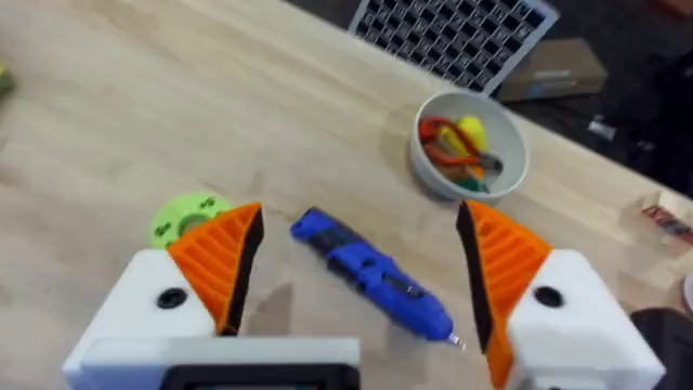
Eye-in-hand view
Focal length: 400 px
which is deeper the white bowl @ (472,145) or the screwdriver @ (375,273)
white bowl
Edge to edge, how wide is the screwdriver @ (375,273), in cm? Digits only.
5.0
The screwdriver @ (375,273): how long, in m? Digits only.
0.227
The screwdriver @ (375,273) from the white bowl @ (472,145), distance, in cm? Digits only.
20.6
